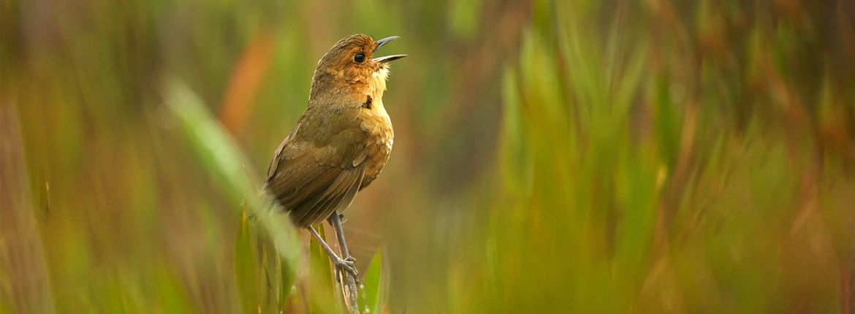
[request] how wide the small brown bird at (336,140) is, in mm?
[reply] 64
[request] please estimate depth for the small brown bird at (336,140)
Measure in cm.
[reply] 93.8
